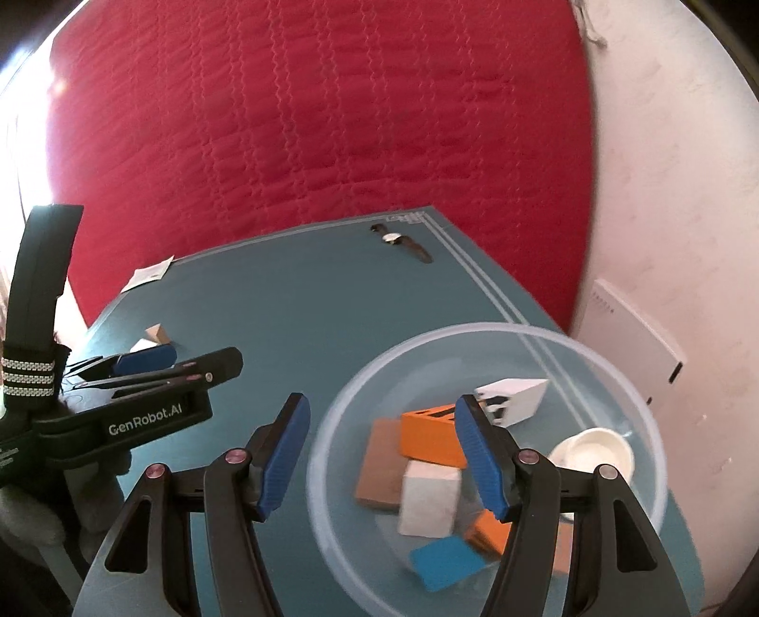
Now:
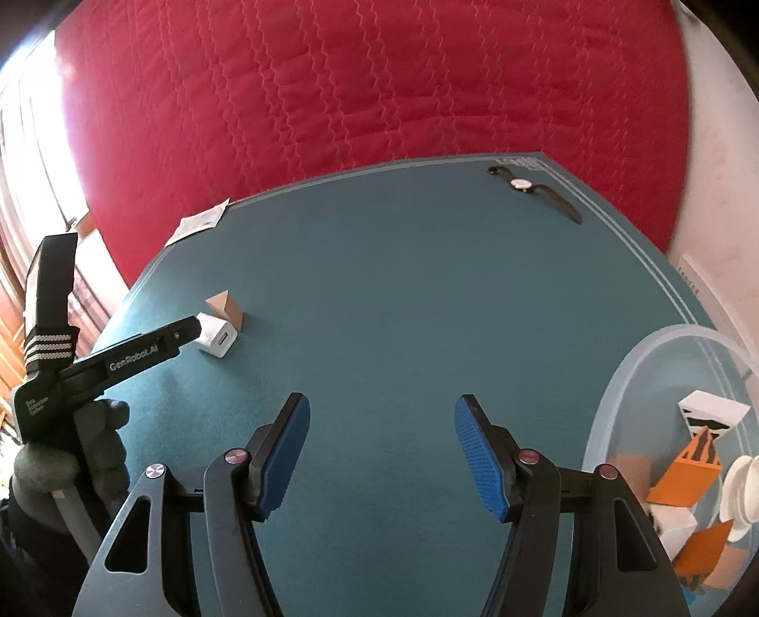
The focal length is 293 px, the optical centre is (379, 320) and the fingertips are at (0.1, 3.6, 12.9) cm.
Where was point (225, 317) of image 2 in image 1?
[156, 341]
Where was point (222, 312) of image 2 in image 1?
[155, 338]
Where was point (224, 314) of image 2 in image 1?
[156, 339]
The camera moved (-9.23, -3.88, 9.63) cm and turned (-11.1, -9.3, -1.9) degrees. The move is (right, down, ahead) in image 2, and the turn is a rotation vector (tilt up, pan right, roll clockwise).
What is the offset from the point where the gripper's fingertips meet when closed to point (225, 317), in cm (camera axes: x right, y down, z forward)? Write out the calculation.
In image 1: (156, 341)
Lens distortion: too large to triangulate
Depth by eye ≈ 22.9 cm
Right of the camera ≈ -13.4 cm
Down from the camera ≈ -0.2 cm
From the fingertips = (right, down, depth) - fingertips = (-13.4, -0.2, 22.9) - (0.1, 3.6, 12.9) = (-13.5, -3.8, 10.0) cm
Between the fingers? no
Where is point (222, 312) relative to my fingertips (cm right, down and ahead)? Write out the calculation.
In image 1: (155, 338)
Lens distortion: too large to triangulate
Depth by eye ≈ 22.6 cm
Right of the camera ≈ -13.5 cm
Down from the camera ≈ -0.6 cm
From the fingertips = (right, down, depth) - fingertips = (-13.5, -0.6, 22.6) - (0.1, 3.6, 12.9) = (-13.6, -4.2, 9.7) cm
Between the fingers? no
